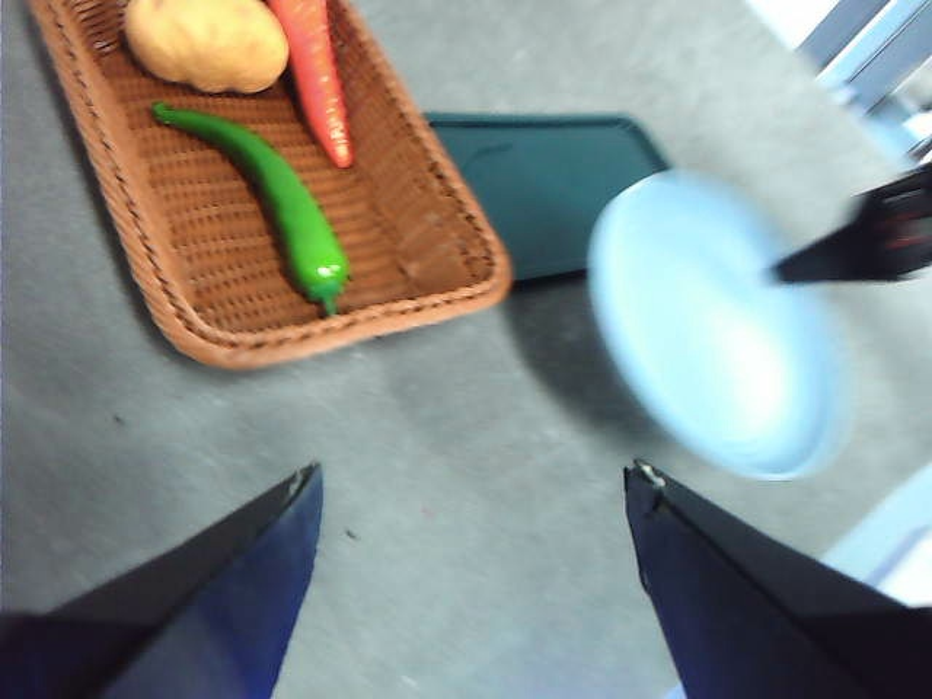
Give the vertical distance between the gripper's pointing direction and the yellow-orange fruit at (206, 41) in the hand-mounted camera view.
[1] down by 105 mm
[2] up by 105 mm
Answer: 2
How much approach distance remains between the fingertips and the wicker basket at (439, 262)?
[1] 287 mm
[2] 571 mm
Answer: 1
My hand camera: how far up or down to the carrot at (313, 74) from my aim?
[1] down by 88 mm
[2] up by 88 mm
Answer: 2
Along the tool's pointing axis, how far past the tip is the yellow-orange fruit at (206, 41)?
[1] 153 mm
[2] 312 mm
[3] 636 mm
[4] 1297 mm
Answer: 2
Compute the distance along the gripper's forward axis from the finger tips to the carrot at (313, 74).
[1] 574 mm
[2] 211 mm
[3] 946 mm
[4] 348 mm
Answer: 4
